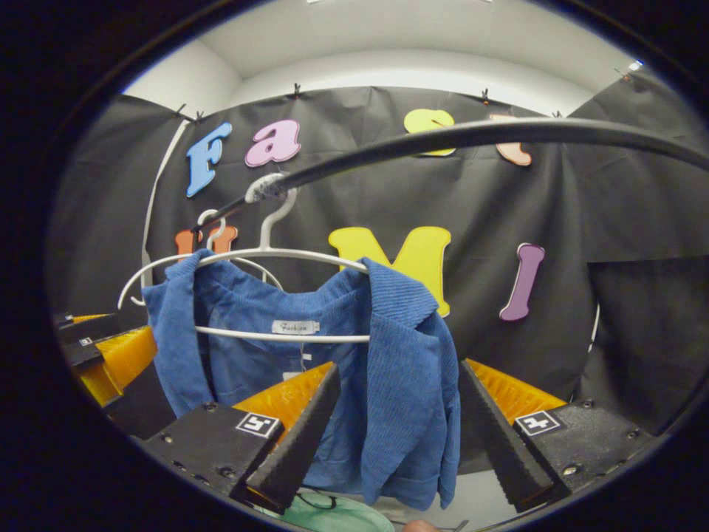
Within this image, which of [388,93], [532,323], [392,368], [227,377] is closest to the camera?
[392,368]

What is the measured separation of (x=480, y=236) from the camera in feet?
2.091

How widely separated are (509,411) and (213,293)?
0.277m

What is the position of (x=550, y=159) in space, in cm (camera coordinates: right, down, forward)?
(74.7, -50.5, 60.5)

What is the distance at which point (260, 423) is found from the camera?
7.0cm

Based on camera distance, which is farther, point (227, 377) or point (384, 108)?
point (384, 108)

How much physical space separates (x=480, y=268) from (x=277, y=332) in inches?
24.17

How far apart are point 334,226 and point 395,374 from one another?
1.859 feet

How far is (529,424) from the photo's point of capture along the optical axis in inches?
2.01

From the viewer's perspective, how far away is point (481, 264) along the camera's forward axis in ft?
2.081

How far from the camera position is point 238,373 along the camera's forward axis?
223 mm

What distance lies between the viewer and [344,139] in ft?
2.307

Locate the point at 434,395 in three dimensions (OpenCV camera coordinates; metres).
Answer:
(0.067, 0.135, 0.177)

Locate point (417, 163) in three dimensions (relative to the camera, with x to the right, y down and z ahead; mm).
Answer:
(185, -369, 665)

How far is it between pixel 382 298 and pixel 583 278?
0.900m

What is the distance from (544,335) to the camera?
59.4cm

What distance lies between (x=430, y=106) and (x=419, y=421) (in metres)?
1.016

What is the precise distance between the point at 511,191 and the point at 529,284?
36.2 cm

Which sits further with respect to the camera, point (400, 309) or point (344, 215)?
point (344, 215)

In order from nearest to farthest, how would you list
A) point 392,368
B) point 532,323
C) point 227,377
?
1. point 392,368
2. point 227,377
3. point 532,323

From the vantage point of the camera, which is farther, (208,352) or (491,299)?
(491,299)

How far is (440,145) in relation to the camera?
0.366ft

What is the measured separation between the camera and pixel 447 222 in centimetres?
64.8
